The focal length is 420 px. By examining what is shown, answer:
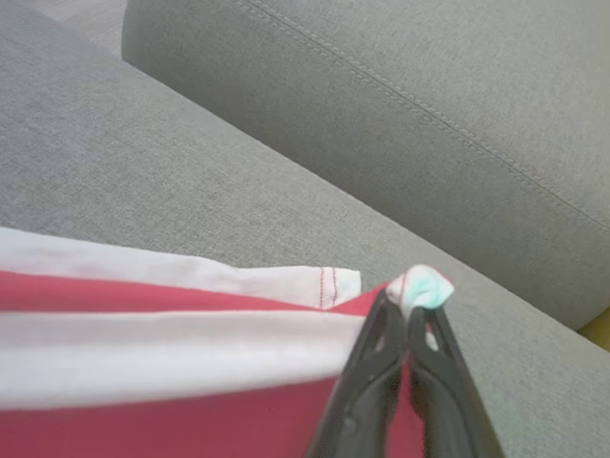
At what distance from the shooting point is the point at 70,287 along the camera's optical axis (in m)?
0.145

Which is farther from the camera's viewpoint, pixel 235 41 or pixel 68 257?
pixel 235 41

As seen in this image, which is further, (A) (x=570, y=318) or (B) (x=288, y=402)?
(A) (x=570, y=318)

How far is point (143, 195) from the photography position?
0.617 feet

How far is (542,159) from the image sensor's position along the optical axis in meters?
0.328

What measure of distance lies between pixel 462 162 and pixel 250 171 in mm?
202

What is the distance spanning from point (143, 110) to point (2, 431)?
0.153 m

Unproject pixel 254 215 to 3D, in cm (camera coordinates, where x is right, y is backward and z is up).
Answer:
(-2.2, -19.8, 0.6)

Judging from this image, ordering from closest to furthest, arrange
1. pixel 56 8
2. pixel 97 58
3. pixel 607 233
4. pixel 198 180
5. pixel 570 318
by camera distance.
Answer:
pixel 198 180 < pixel 97 58 < pixel 607 233 < pixel 570 318 < pixel 56 8

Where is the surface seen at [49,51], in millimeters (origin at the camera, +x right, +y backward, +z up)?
(-124, -240, 87)

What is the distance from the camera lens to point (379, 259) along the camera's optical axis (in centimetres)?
20.1

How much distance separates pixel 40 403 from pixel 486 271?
0.349 metres

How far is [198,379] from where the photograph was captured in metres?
0.132

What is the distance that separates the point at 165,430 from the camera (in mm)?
129

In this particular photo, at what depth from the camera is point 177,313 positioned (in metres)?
0.144

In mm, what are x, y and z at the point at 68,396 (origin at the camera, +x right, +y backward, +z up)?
(-65, -128, -47)

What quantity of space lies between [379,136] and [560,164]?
6.30 inches

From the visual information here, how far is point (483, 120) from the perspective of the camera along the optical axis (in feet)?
1.100

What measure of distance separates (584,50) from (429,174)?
259 mm

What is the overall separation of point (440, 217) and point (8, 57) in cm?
30.0

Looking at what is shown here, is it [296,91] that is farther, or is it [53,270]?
[296,91]

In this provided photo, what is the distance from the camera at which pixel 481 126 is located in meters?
0.335

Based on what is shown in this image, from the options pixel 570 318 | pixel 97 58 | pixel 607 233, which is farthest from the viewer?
pixel 570 318
